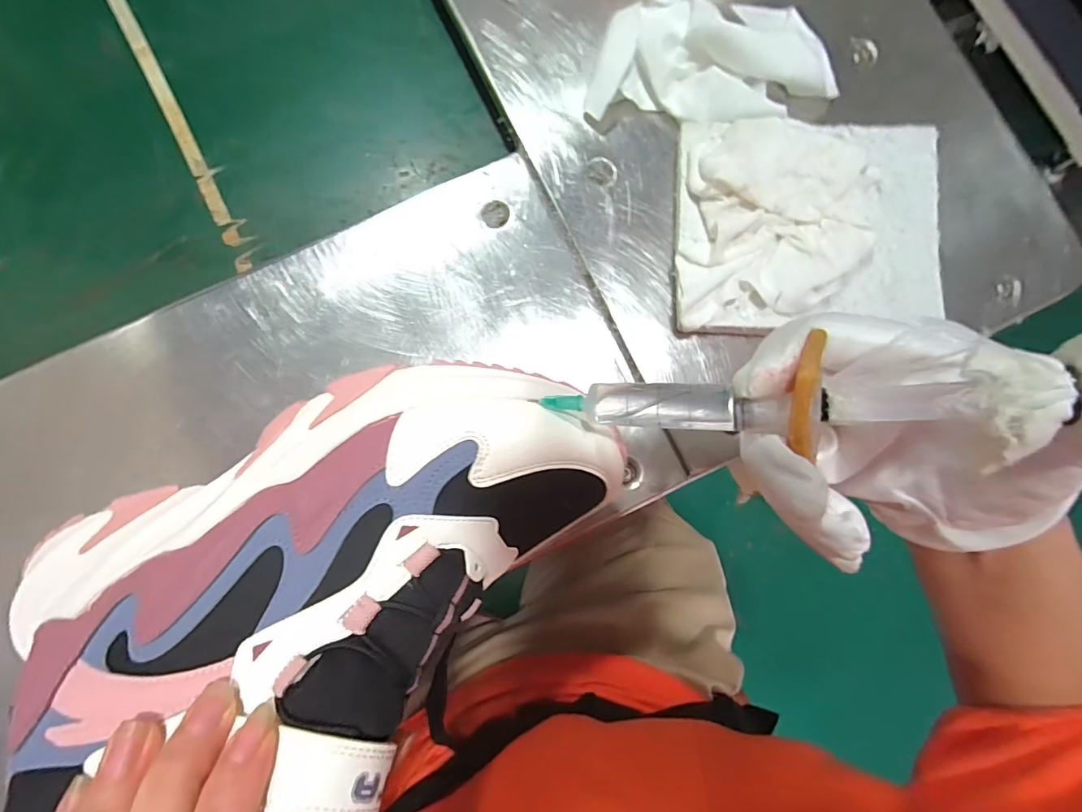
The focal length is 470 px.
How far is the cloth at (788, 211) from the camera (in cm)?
27.5
